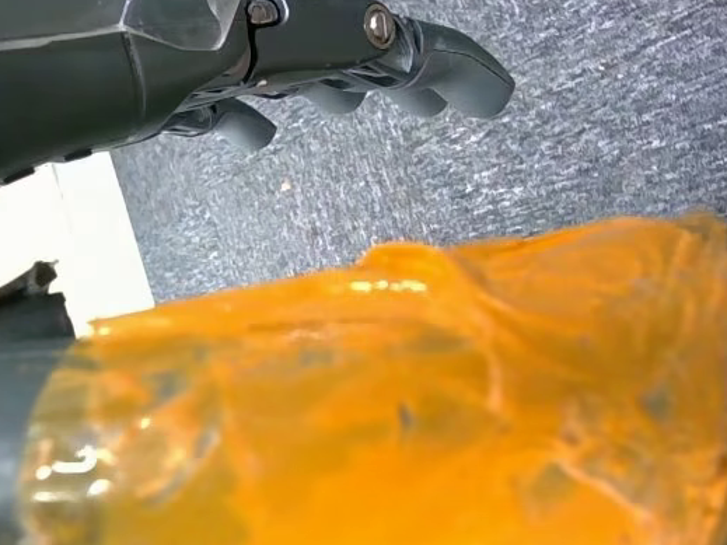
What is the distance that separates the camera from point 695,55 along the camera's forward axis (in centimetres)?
58.6

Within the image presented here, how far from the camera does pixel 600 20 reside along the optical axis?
63.1 cm

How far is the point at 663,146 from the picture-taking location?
62.2cm

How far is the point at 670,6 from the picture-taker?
0.589 metres

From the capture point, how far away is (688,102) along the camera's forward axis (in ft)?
1.965
